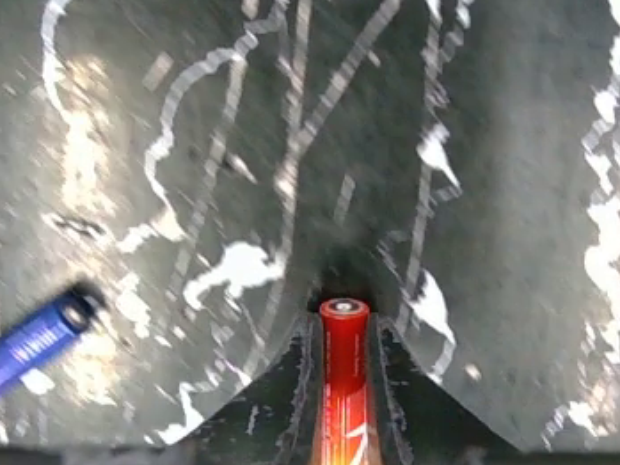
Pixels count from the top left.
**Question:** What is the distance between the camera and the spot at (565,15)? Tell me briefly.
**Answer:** Maybe 0.131 m.

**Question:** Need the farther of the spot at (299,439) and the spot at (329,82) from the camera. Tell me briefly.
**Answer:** The spot at (329,82) lies farther out.

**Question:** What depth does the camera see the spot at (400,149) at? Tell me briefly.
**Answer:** Around 0.141 m.

